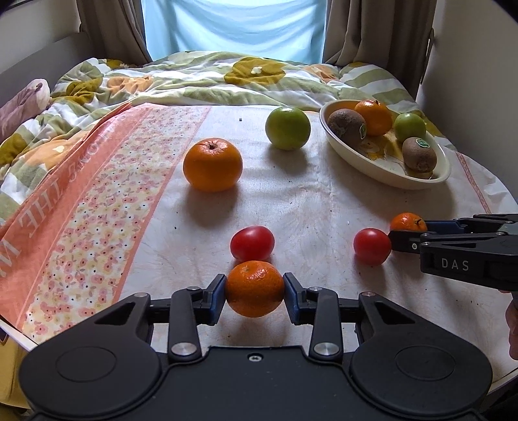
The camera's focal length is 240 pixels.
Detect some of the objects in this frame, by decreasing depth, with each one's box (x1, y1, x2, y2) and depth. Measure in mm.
- floral blanket: [0, 51, 422, 224]; 788 mm
- large orange fruit: [354, 100, 393, 136]; 286 mm
- green apple: [393, 113, 426, 142]; 285 mm
- white bowl: [320, 100, 451, 190]; 285 mm
- green apple: [265, 107, 311, 151]; 263 mm
- brown kiwi: [327, 109, 366, 149]; 261 mm
- brown kiwi: [402, 137, 437, 173]; 246 mm
- large orange fruit: [183, 138, 243, 192]; 215 mm
- large orange fruit: [390, 212, 427, 232]; 193 mm
- red tomato: [230, 226, 275, 262]; 182 mm
- red tomato: [353, 228, 391, 266]; 181 mm
- large orange fruit: [225, 260, 284, 317]; 130 mm

